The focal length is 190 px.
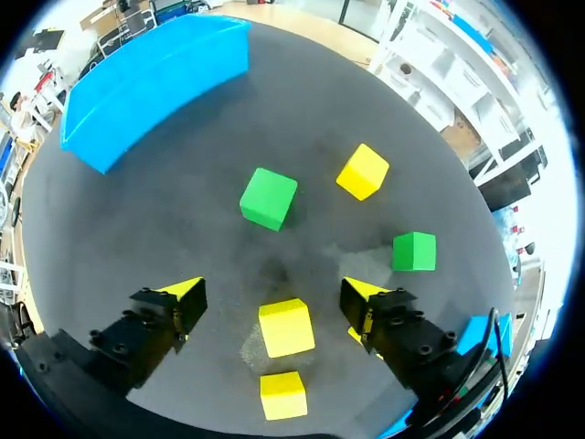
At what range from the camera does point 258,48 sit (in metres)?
0.211

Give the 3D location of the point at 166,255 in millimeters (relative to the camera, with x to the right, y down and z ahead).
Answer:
(-89, 33, 129)

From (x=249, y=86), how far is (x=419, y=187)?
214 millimetres

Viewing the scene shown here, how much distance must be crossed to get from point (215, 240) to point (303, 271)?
68 mm

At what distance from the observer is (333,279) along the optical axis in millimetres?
133

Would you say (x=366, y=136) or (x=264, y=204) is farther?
(x=366, y=136)

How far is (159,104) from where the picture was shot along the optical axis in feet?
0.472

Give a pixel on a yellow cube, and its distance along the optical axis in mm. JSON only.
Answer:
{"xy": [285, 326], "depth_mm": 95}

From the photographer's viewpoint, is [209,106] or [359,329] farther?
[209,106]

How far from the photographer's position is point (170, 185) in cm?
14.5

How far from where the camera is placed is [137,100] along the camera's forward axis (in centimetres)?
11.8

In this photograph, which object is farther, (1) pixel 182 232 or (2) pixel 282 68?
(2) pixel 282 68

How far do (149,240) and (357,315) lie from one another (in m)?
0.156

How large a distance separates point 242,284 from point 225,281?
13 mm

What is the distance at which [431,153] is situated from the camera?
177mm

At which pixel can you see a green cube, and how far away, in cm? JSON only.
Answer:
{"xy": [270, 198], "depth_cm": 11.8}

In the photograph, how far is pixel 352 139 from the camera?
0.169 meters

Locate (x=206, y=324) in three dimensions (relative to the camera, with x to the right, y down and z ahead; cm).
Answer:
(-5.5, 8.2, 11.8)

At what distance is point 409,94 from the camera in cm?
87.7
